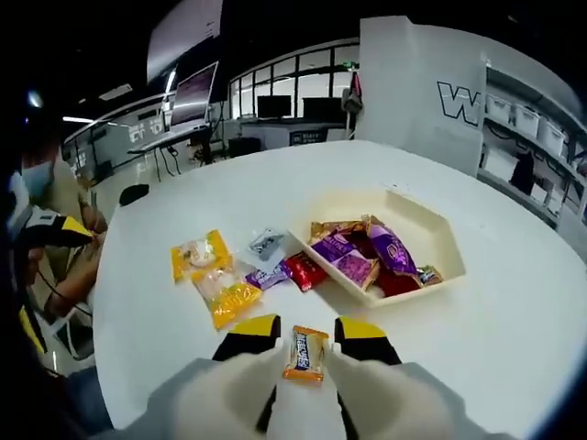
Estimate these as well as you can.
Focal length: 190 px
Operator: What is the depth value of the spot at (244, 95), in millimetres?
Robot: 4336
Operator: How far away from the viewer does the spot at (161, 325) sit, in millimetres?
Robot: 129
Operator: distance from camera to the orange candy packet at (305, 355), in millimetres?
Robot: 112
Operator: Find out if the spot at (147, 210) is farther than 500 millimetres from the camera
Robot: No.
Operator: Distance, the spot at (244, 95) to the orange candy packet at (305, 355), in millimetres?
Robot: 5986
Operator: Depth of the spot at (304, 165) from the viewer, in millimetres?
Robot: 508
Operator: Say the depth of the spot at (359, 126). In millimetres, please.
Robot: 2279
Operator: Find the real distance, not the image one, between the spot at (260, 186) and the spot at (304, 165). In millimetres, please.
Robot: 175
